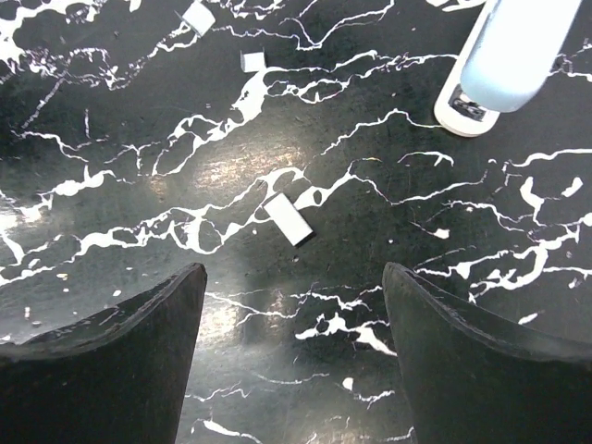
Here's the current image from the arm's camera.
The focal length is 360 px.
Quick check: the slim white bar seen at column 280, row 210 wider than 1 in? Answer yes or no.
no
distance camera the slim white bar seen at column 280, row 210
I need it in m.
0.189 m
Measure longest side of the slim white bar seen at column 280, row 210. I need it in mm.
27 mm
